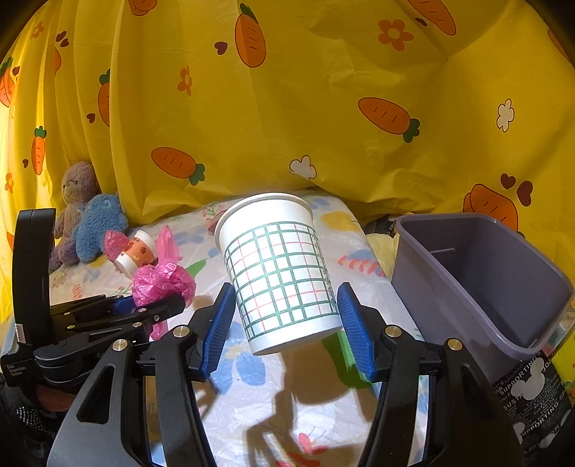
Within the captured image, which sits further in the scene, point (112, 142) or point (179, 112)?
point (179, 112)

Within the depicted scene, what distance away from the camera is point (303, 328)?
0.092 m

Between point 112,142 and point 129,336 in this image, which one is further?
point 112,142

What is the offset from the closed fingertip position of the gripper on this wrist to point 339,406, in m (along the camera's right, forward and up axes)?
(0.047, 0.019, -0.115)

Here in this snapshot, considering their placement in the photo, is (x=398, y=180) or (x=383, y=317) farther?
(x=398, y=180)

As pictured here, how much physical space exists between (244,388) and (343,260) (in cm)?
22.5

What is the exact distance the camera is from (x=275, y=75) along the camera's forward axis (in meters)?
0.363

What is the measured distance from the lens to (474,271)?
0.291 meters

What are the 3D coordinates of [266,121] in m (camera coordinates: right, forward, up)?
(-0.039, 0.398, 0.225)

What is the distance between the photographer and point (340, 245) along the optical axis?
355mm

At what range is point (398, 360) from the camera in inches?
2.31

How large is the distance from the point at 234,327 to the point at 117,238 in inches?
12.83

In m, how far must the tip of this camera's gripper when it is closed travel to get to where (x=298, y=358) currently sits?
0.115

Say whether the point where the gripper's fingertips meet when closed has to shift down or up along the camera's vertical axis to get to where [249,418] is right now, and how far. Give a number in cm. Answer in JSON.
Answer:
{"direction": "down", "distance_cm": 12.9}

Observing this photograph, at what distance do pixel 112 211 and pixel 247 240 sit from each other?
0.601 meters

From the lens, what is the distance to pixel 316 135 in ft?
1.498

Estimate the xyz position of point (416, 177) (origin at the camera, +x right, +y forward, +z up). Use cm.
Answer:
(34.5, 50.0, 15.3)

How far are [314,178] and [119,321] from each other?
449mm

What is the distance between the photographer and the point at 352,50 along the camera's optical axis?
0.367m

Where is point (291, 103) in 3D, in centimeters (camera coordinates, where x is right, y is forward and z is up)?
(1.2, 40.5, 27.4)

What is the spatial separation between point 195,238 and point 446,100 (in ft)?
2.252

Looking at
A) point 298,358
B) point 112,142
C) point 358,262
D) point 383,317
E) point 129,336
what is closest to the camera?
point 129,336

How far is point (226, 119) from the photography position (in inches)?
16.37

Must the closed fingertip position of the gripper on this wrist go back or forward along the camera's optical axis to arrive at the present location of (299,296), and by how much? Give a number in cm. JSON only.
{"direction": "back", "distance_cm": 3.1}

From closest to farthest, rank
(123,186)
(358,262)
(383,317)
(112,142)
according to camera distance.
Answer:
(383,317) < (358,262) < (112,142) < (123,186)

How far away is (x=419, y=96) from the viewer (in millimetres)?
385

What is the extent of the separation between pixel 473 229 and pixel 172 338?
0.416m
